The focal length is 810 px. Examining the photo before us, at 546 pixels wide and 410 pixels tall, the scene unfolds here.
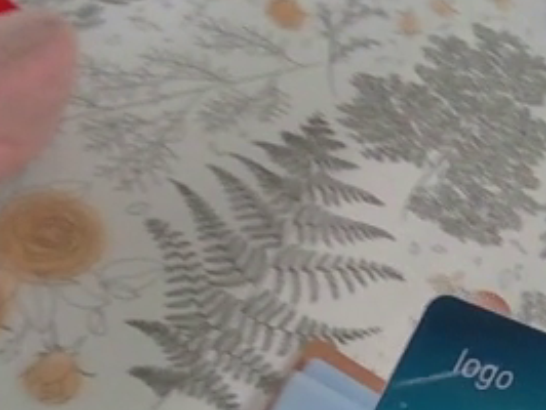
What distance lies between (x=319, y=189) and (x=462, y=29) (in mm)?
153

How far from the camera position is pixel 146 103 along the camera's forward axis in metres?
0.35

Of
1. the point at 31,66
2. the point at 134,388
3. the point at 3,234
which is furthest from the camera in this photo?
the point at 3,234

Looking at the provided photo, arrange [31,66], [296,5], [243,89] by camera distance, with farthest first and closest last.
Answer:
[296,5], [243,89], [31,66]

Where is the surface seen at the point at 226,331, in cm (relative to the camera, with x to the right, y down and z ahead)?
(-1.7, 4.7, 29.7)

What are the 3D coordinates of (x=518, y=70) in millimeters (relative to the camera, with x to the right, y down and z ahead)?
(131, -71, 436)

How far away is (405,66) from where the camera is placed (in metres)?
0.41

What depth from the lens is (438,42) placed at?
0.43m

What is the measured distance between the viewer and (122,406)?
269 mm

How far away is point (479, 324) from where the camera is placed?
4.77 inches

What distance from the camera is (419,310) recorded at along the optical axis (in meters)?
0.33

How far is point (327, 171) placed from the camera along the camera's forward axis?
0.36 m

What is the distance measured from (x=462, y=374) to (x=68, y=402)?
0.581ft

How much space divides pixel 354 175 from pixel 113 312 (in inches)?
4.99

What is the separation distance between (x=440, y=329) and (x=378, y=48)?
12.28 inches

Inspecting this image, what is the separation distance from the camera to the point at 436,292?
0.33m

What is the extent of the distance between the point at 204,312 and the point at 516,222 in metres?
0.16

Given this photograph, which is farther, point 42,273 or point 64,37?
point 42,273

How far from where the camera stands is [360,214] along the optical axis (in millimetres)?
347

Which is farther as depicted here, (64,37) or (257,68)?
(257,68)

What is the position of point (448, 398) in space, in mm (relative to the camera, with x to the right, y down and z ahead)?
(28, 30, 123)

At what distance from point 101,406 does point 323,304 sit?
0.311 feet

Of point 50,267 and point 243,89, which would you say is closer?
point 50,267
